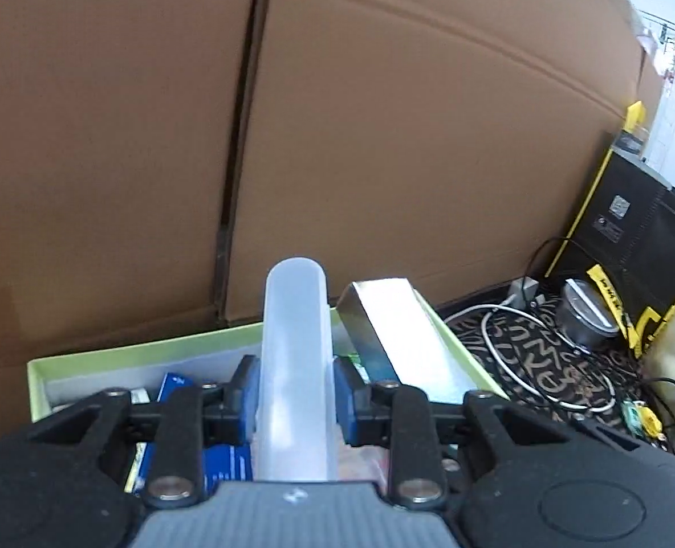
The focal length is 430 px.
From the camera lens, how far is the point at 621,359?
0.490m

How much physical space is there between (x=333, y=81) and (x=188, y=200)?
10.9cm

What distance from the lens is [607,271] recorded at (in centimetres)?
51.8

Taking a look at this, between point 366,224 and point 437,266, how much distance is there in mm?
128

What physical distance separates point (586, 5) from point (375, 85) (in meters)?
0.315

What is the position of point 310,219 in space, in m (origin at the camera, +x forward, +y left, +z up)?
(0.284, 0.018, 0.037)

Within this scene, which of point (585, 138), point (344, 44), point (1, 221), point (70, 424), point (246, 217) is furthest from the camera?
point (585, 138)

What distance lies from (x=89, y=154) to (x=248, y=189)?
0.096 meters

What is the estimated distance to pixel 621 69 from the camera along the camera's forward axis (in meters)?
0.455

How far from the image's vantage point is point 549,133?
16.04 inches

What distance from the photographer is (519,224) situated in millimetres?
478

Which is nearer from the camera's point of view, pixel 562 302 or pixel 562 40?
pixel 562 40

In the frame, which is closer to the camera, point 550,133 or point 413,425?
point 413,425

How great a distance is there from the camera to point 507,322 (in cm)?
50.7

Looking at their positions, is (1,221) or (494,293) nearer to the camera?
(1,221)

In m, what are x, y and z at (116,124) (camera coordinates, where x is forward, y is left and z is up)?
(0.175, 0.105, 0.072)

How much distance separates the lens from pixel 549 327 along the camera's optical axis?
0.513m

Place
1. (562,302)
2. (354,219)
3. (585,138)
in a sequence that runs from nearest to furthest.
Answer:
(354,219), (585,138), (562,302)

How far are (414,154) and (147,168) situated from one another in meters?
0.192

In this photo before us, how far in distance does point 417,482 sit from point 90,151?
19.5 cm

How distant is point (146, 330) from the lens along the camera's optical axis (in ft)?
0.842

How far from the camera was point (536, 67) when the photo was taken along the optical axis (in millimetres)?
334

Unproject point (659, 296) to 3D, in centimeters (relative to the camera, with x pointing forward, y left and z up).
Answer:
(45.9, -44.5, -3.3)
